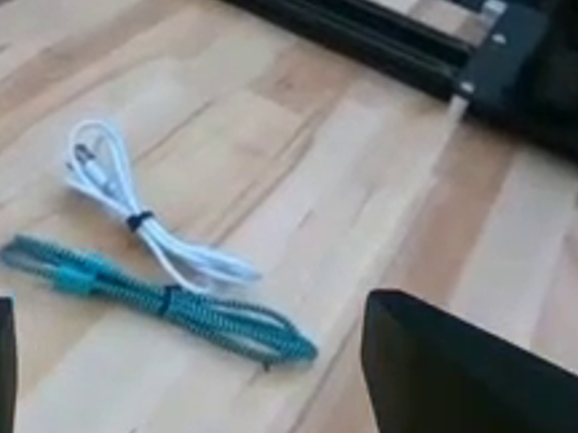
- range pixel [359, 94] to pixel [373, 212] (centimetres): 14.0
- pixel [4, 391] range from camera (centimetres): 9.1
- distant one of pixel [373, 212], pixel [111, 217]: pixel [373, 212]
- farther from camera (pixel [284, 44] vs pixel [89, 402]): pixel [284, 44]
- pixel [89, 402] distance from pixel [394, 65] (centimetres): 40.4
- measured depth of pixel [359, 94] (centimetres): 64.2
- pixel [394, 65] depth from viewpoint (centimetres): 67.4
